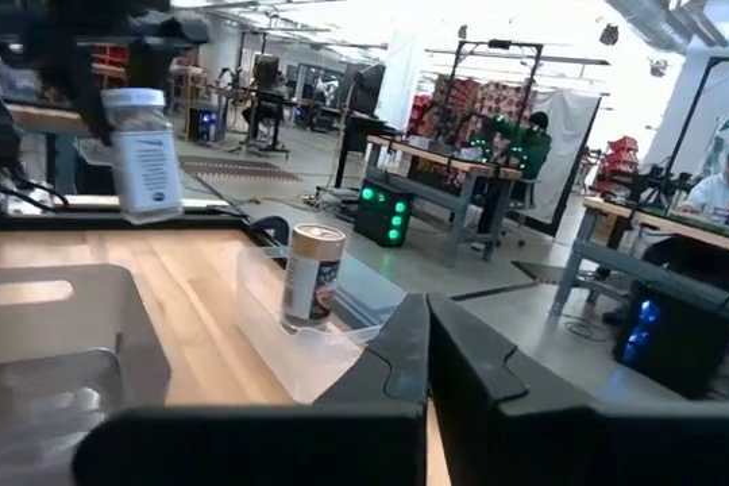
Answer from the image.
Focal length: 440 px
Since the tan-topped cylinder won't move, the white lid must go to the right in the image to meet it.
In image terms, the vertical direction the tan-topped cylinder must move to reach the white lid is up.
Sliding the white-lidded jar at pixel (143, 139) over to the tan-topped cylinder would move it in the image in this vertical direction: down.
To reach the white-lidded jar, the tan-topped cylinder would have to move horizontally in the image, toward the left.
